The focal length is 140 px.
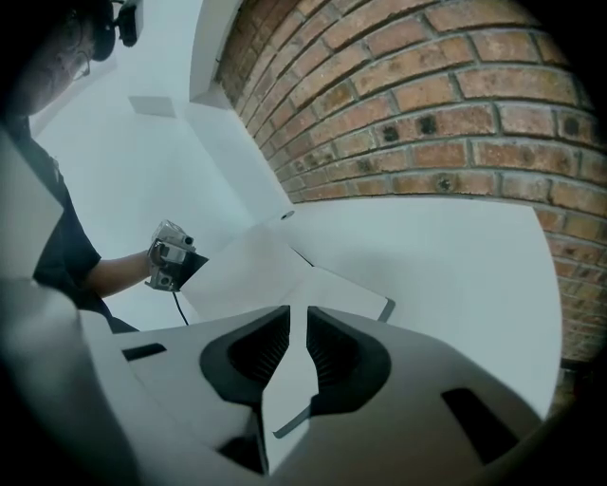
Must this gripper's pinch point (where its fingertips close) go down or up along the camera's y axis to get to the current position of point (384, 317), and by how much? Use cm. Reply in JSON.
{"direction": "down", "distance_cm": 4.5}

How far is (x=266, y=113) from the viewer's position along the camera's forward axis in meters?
0.403

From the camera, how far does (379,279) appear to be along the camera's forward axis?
0.635 ft

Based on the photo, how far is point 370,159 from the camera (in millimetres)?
306

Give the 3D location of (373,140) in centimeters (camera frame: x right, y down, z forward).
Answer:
(16.3, -22.0, 26.9)

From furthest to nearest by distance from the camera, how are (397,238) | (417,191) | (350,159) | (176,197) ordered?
(176,197) → (350,159) → (417,191) → (397,238)

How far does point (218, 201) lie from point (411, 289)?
0.666 metres

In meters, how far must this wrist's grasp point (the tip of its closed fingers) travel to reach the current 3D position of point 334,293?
0.121

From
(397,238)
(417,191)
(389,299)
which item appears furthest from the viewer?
(417,191)

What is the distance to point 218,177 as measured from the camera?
20.76 inches

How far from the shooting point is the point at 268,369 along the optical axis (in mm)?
73

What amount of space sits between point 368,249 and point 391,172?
20.1 centimetres

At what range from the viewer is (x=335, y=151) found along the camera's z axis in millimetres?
355

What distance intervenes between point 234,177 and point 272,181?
174mm

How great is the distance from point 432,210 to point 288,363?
0.364 m

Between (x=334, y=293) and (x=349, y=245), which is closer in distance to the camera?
(x=334, y=293)

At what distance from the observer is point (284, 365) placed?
155 mm

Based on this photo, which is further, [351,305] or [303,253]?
[303,253]

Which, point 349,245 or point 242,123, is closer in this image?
point 349,245

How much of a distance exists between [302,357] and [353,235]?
0.793 feet

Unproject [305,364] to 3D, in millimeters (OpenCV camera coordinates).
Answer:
(6, 159, 147)

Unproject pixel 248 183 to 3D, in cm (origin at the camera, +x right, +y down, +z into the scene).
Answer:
(-23.1, -24.1, 59.4)

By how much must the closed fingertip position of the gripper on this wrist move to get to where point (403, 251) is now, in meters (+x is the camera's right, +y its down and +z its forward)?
(0.175, -0.032, 0.100)

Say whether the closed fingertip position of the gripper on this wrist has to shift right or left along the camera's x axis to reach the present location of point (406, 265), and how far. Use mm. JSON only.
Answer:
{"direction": "right", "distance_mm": 165}

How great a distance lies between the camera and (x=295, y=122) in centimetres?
36.6

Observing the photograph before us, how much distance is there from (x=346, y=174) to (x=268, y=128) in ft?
1.118

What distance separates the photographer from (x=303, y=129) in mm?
369
